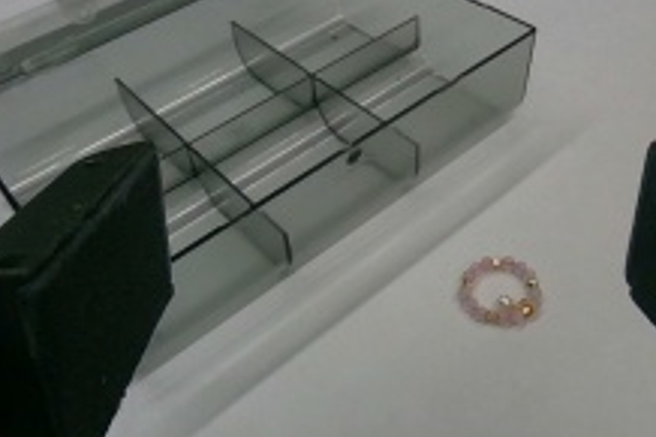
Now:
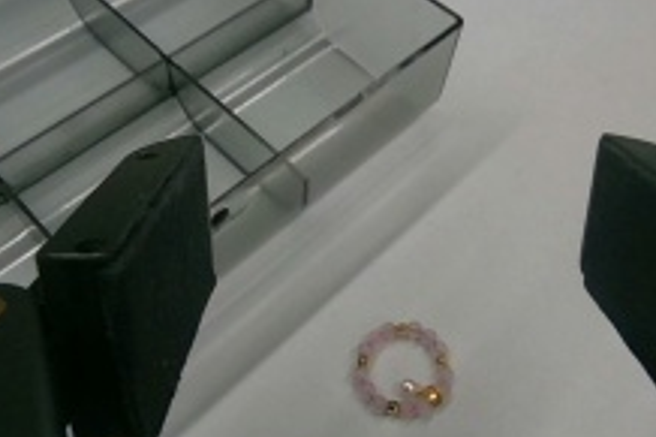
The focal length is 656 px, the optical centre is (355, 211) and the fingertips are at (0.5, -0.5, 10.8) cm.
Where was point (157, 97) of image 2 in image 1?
[303, 108]
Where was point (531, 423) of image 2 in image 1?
[612, 330]
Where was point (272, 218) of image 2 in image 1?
[388, 187]
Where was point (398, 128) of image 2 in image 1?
[490, 127]
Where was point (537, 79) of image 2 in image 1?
[608, 90]
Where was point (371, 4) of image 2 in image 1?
[464, 32]
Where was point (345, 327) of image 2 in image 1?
[453, 261]
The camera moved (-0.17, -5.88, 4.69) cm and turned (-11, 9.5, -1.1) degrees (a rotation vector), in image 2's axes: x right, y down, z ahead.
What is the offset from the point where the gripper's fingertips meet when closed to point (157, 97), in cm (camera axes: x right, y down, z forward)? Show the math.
Match in image 1: (303, 108)
Lens distortion: small
Without the rotation = (303, 108) rotated by (11, -9.5, 1.1) degrees = (188, -34)
Disparity in y = -34 - 97 = -131 px
Pixels from centre = -34 - 211 = -245 px
Depth = (focal length · move down - pixels from centre · move ahead) / disparity = (656 · (-5.88) - (-245) · 4.69) / (-131) = (-3857.28 - (-1149.05)) / (-131) = -2708.23 / (-131) = 20.7 cm
Right of the camera = (x - centre x) · depth / focal length = (157 - 355) · 20.7 / 656 = -6.2 cm
Down from the camera = (y - centre y) · depth / focal length = (97 - 211) · 20.7 / 656 = -3.6 cm
Offset = (right, down, depth) - fingertips = (-6.2, -3.6, 20.7) - (0.5, -0.5, 10.8) = (-6.7, -3.1, 9.9) cm
Between the fingers? no
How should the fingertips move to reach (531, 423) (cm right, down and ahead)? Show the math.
Match in image 1: (612, 330)
Lens distortion: small
Without the rotation = (612, 330) rotated by (11, -9.5, 1.1) degrees = (489, 203)
Disparity in y = 203 - 423 = -220 px
Pixels from centre = 203 - 211 = -8 px
Depth = (focal length · move down - pixels from centre · move ahead) / disparity = (656 · (-5.88) - (-8) · 4.69) / (-220) = (-3857.28 - (-37.52)) / (-220) = -3819.76 / (-220) = 17.4 cm
Right of the camera = (x - centre x) · depth / focal length = (531 - 355) · 17.4 / 656 = 4.7 cm
Down from the camera = (y - centre y) · depth / focal length = (423 - 211) · 17.4 / 656 = 5.6 cm
Offset = (right, down, depth) - fingertips = (4.7, 5.6, 17.4) - (0.5, -0.5, 10.8) = (4.2, 6.1, 6.6) cm
Between the fingers? no
